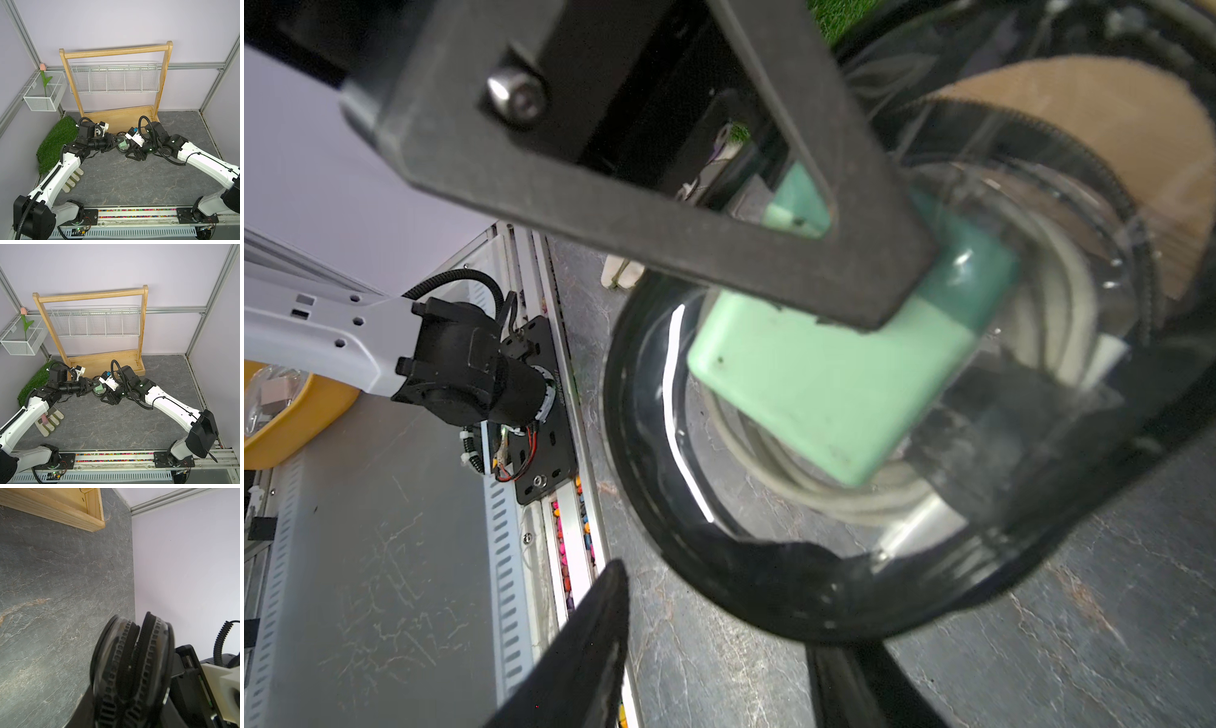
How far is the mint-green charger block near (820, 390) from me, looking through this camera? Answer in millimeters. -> roughly 70 mm
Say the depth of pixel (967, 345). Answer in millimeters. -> roughly 64 mm
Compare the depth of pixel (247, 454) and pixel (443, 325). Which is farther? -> pixel (247, 454)
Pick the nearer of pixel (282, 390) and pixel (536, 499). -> pixel (536, 499)
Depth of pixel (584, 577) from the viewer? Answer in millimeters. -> roughly 362 mm
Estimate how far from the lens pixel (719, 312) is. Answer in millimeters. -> roughly 73 mm
